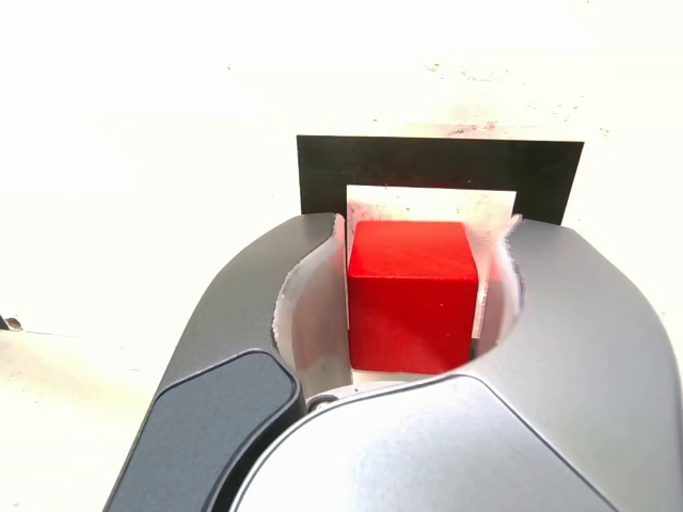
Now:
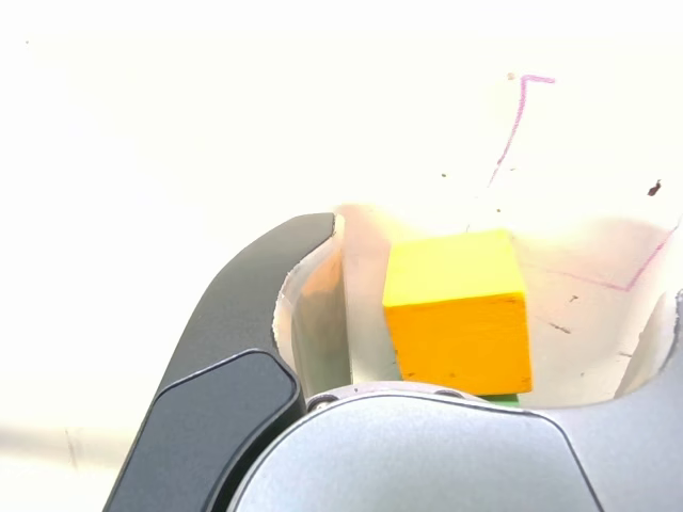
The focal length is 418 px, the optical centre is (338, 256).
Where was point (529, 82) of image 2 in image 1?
out of view
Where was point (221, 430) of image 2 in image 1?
on the gripper
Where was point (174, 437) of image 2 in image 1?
on the gripper
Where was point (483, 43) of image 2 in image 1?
out of view
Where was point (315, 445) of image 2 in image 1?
moved
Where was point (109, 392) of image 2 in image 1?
out of view
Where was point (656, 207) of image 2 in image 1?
out of view
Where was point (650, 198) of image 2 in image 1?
out of view
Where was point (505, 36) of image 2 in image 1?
out of view
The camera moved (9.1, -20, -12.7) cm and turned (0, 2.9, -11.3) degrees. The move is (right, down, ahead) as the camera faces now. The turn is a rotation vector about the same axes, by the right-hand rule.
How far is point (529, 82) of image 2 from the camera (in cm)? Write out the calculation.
Same point in image 1: out of view, so can't triangulate
Depth by eye ≈ 12.4 cm
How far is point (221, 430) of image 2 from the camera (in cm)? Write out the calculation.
Same point in image 1: it moves with the camera, so can't triangulate
Depth by eye ≈ 6.2 cm
